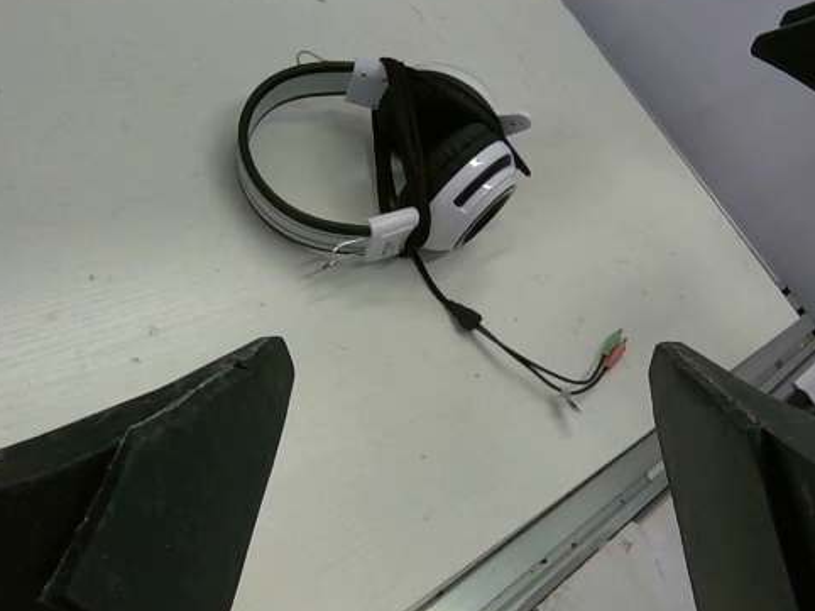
Distance from the claw tips to the headphones located at 438,121 is estimated at 0.362 metres.
